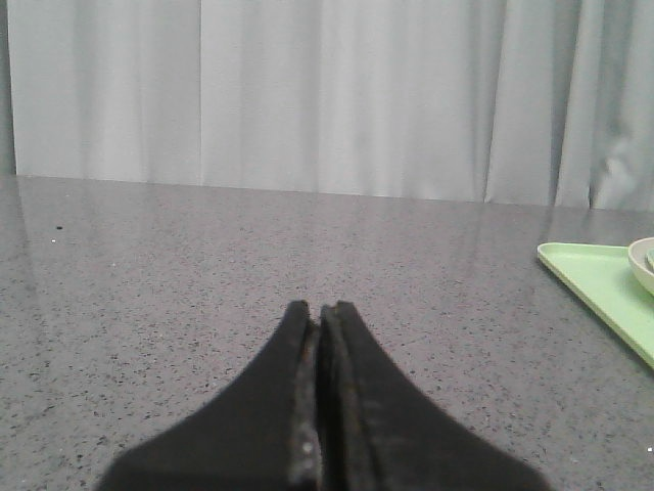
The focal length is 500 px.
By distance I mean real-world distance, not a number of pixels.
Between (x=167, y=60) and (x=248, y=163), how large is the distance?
0.183 meters

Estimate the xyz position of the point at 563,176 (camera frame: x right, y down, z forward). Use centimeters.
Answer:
(35.6, -7.0, 76.2)

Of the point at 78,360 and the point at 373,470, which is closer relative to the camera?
the point at 373,470

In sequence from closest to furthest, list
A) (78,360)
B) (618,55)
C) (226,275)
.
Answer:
(78,360) < (226,275) < (618,55)

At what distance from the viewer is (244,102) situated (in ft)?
2.414

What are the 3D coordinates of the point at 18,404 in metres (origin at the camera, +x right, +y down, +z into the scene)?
(-0.162, 0.095, 0.265)

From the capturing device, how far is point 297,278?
1.458ft

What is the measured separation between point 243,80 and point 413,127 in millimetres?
257

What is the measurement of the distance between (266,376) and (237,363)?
242 mm

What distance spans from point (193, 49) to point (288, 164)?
209 millimetres

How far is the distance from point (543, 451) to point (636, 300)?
242mm

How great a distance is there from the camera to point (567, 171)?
0.759 m

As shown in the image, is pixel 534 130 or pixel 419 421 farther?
pixel 534 130

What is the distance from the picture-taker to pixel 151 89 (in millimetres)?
733

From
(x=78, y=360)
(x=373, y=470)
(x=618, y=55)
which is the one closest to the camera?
(x=373, y=470)

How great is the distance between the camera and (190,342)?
33.3cm

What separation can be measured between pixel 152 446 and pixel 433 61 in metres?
0.723

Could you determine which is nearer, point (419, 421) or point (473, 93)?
point (419, 421)

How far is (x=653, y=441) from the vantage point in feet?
0.860

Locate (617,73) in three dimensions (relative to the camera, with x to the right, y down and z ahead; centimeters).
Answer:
(41.4, -21.4, 72.2)

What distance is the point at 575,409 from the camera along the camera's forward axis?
285 millimetres

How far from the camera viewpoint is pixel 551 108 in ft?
2.402

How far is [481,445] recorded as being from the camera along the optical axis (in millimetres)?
67
